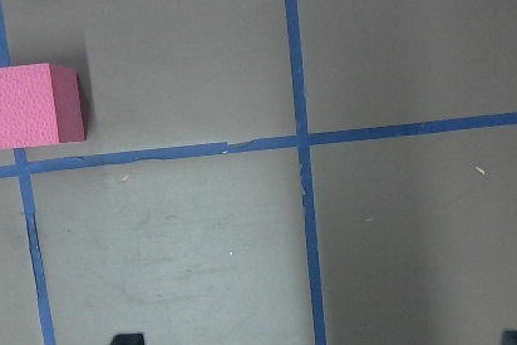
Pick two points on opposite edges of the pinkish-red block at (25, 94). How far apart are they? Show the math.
Real size: about 5.9 cm
Endpoints: (23, 65), (31, 146)
Size in pixels = sqrt((31 - 23)^2 + (146 - 65)^2) = 81 px
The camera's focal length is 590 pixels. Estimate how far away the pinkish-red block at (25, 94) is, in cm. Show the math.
Distance from the camera = focal length * real size / size in pixels = 590 * 5.9 / 81 = 43.0 cm
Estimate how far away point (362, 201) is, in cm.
50.3
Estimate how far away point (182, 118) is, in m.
0.49
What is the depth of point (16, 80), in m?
0.43
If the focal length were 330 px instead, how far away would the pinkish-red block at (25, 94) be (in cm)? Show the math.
Distance from the camera = focal length * real size / size in pixels = 330 * 5.9 / 81 = 24.0 cm
